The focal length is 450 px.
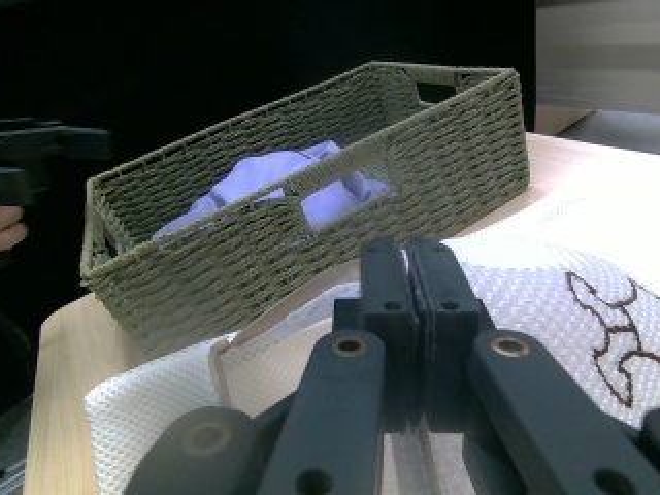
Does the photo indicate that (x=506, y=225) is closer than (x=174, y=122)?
Yes

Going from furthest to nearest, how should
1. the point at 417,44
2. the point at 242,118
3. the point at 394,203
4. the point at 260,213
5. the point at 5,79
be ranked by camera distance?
1. the point at 417,44
2. the point at 5,79
3. the point at 242,118
4. the point at 394,203
5. the point at 260,213

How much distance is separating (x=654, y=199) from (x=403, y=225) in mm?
206

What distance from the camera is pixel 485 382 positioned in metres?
0.064

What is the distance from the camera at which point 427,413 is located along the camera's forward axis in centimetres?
7.9

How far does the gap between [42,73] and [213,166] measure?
0.541 m

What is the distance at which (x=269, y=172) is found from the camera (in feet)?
1.425

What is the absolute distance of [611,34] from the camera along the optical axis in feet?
4.352

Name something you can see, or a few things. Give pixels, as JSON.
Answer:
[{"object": "mesh", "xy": [595, 271]}]

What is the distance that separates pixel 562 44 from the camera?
1.473 m

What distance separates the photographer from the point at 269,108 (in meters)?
0.555

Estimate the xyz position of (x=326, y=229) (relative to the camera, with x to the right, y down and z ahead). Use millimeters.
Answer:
(-2, -14, 356)

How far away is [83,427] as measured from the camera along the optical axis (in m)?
0.360

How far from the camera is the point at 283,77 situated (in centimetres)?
103.6

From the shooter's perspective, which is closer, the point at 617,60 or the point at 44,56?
the point at 44,56

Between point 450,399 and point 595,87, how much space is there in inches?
68.40

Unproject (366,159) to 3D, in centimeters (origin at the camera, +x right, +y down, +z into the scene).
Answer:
(2.9, -6.8, 34.9)

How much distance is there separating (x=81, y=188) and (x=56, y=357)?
2.040 feet
